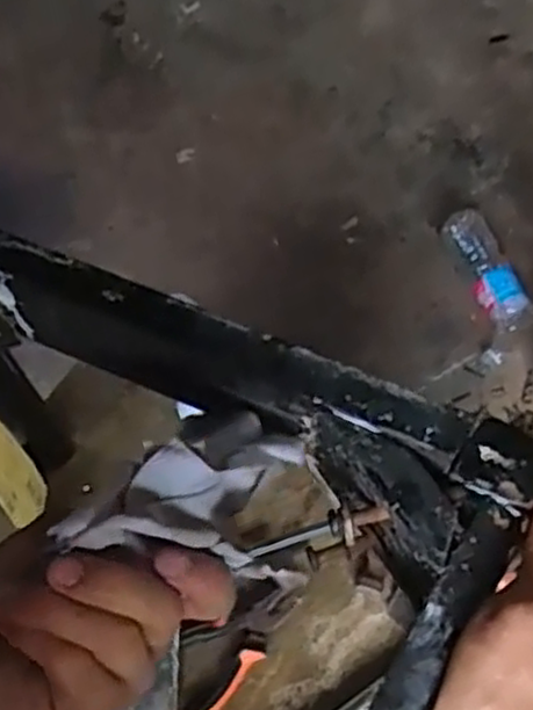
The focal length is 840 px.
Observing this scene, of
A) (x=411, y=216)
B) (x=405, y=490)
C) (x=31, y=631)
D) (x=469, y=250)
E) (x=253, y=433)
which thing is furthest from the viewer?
(x=411, y=216)

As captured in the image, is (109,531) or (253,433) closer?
(109,531)

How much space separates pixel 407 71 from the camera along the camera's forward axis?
1.694 metres

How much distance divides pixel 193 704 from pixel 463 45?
1428 mm

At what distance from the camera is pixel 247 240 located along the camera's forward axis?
5.261ft

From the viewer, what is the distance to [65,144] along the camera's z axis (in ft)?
5.273

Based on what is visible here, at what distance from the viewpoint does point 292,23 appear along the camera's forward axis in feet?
5.755

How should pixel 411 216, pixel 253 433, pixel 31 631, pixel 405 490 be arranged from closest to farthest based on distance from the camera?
pixel 31 631 < pixel 405 490 < pixel 253 433 < pixel 411 216

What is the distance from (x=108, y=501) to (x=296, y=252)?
4.225 ft

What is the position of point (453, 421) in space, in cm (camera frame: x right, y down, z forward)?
(8.2, 3.0, 36.6)

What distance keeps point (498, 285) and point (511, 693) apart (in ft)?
3.867

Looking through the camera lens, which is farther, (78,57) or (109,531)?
(78,57)

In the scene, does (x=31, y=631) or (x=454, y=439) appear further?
(x=454, y=439)

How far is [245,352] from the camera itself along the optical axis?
0.385 meters

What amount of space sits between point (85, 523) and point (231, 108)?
155.4 cm

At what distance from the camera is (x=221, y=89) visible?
5.838ft

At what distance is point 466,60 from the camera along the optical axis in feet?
5.603

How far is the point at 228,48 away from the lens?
179.1cm

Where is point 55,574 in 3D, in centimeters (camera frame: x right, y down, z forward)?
(-8.2, 8.5, 31.9)

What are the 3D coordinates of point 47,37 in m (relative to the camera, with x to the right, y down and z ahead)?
(-0.435, -0.621, 1.797)

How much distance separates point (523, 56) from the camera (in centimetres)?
170.3

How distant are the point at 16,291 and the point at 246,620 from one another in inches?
16.15

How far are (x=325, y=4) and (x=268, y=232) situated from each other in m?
0.500
